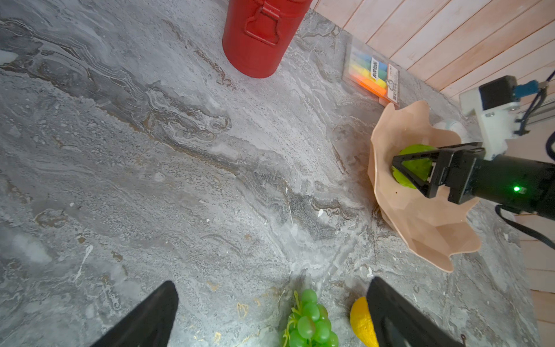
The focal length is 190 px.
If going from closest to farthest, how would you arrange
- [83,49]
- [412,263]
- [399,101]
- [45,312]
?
1. [45,312]
2. [83,49]
3. [412,263]
4. [399,101]

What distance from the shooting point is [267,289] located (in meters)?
0.237

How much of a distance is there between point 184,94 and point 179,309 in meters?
0.233

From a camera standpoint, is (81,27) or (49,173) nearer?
(49,173)

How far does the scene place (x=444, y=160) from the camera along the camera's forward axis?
255 mm

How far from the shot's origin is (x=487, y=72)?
1.604ft

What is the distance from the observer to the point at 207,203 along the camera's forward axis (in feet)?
0.761

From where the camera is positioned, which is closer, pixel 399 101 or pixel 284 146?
pixel 284 146

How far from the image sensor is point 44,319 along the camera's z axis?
163 mm

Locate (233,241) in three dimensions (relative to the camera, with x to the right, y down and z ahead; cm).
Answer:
(-4.6, 7.0, 23.4)

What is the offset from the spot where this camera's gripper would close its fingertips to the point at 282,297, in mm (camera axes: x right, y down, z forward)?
(14, 87, 148)

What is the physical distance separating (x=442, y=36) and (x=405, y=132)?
0.853ft

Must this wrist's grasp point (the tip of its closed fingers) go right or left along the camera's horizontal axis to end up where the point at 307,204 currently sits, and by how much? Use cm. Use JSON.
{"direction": "right", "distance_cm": 5.2}

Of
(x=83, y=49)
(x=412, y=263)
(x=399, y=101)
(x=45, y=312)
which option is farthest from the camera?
(x=399, y=101)

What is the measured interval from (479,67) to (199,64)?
0.659m

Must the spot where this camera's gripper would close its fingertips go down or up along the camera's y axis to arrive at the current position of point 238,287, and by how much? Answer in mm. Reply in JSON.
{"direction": "down", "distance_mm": 67}

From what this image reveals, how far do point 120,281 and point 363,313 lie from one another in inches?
10.92

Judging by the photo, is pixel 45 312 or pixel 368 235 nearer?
pixel 45 312

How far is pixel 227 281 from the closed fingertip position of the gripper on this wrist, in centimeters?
15.0

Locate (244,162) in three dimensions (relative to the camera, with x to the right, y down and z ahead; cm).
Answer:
(-3.7, -2.0, 26.1)

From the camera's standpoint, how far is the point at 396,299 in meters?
0.076

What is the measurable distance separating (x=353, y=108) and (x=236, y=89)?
22.3cm

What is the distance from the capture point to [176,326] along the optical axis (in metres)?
0.196

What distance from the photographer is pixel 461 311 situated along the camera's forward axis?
0.360 m

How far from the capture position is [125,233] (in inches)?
7.75

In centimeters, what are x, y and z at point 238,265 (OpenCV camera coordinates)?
(-4.0, 9.6, 23.0)

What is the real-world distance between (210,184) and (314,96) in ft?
0.740
